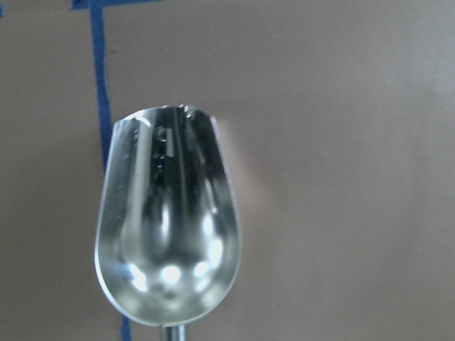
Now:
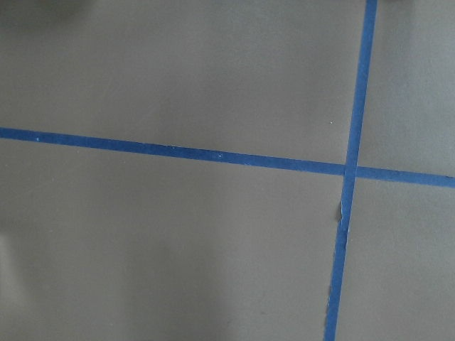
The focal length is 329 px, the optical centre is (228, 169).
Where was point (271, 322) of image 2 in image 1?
out of view
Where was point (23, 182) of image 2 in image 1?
[237, 52]
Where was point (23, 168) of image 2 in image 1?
[233, 33]
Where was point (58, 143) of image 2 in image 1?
out of view
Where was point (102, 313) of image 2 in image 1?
[360, 192]
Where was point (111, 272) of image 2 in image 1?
[363, 140]
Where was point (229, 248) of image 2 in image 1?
out of view
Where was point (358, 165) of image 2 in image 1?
out of view
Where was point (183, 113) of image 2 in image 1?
out of view
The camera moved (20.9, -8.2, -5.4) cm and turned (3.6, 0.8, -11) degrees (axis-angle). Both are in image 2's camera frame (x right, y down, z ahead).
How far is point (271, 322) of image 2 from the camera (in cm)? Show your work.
In image 1: out of view, so can't triangulate
Estimated depth ≈ 30.2 cm
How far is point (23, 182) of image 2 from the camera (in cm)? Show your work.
In image 1: (237, 52)
Lens distortion: small
Without the rotation = (237, 52) rotated by (-3.6, -0.8, 11) degrees = (252, 78)
Parallax in x = 252 - 23 = 229 px
Pixels from centre = 252 - 228 = 24 px
Depth = (focal length · move right - pixels from centre · move ahead) / parallax = (329 · 20.9 - 24 · (-5.4)) / 229 = (6876.1 - (-129.6)) / 229 = 7005.7 / 229 = 30.6 cm
